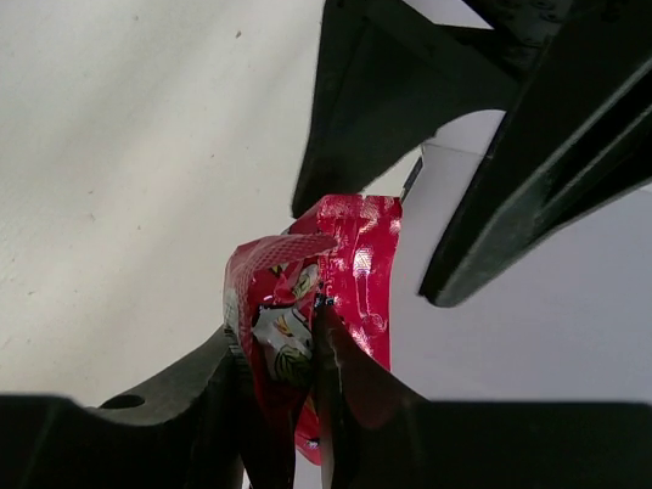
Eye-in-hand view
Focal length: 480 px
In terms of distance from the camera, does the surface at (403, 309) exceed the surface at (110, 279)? Yes.
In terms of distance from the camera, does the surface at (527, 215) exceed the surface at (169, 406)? Yes.
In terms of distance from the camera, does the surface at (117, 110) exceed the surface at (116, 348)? No.
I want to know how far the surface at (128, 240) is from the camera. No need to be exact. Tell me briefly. The range from the camera to the surface at (128, 240) is 38 cm.
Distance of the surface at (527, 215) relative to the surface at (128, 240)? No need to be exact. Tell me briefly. distance from the surface at (128, 240) to the surface at (527, 215) is roughly 33 cm
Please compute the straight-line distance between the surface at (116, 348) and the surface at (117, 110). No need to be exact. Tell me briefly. The distance from the surface at (116, 348) to the surface at (117, 110) is 20 cm.
